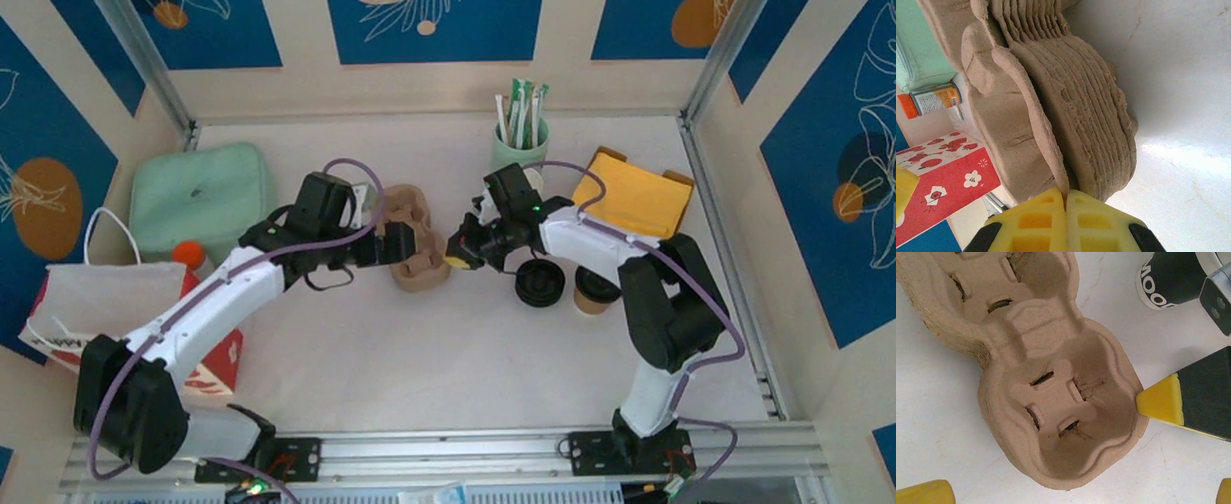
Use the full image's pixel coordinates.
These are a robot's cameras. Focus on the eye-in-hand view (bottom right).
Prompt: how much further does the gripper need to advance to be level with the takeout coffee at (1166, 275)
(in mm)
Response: approximately 241 millimetres

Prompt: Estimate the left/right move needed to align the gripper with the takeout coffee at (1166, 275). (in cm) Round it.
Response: 9 centimetres right

